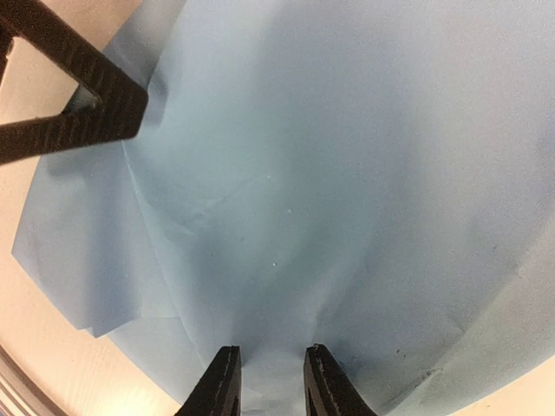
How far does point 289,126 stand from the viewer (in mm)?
92

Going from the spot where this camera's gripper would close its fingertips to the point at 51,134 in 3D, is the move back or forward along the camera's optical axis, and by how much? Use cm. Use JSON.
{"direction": "back", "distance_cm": 2.6}

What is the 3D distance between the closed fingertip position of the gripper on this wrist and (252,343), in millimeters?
10

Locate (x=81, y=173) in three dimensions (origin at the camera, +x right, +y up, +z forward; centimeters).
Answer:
(-7.7, 1.4, 10.5)

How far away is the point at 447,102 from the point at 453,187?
0.093ft

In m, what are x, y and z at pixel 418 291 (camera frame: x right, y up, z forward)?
(0.049, -0.028, 0.089)

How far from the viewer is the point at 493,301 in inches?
3.41

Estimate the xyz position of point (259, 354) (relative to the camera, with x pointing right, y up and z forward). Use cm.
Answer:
(-0.4, -5.2, 9.7)

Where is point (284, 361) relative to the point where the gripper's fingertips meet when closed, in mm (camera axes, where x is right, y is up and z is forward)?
(2, -3, 2)

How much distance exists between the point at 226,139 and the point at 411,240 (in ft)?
0.223

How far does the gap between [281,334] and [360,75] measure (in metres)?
0.089

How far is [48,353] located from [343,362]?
153 millimetres

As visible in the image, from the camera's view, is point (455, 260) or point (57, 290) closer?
point (455, 260)

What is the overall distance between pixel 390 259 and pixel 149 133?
0.092m

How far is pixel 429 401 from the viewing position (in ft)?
0.307

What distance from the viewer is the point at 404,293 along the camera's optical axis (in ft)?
0.293

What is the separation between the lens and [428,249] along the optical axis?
0.088 metres

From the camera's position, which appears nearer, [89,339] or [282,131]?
[282,131]

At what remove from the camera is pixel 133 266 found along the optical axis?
4.05 inches

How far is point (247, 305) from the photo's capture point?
0.314ft

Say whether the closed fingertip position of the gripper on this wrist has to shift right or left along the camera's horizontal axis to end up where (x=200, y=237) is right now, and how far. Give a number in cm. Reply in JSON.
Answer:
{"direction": "left", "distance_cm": 2.5}

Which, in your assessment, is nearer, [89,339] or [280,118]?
[280,118]

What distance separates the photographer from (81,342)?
11.4 centimetres

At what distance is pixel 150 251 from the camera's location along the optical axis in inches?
3.95

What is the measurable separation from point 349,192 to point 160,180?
0.208 ft
